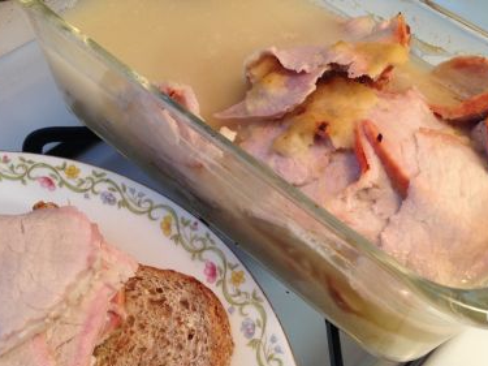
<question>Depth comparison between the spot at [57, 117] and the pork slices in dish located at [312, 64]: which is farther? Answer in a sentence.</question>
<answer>Between the spot at [57, 117] and the pork slices in dish located at [312, 64], the more distant from the lens is the spot at [57, 117].</answer>
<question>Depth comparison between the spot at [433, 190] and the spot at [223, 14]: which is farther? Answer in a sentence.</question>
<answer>Between the spot at [433, 190] and the spot at [223, 14], the more distant from the lens is the spot at [223, 14].</answer>
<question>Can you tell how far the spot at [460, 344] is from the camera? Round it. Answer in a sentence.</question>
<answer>In camera coordinates, the spot at [460, 344] has a depth of 19 inches.</answer>
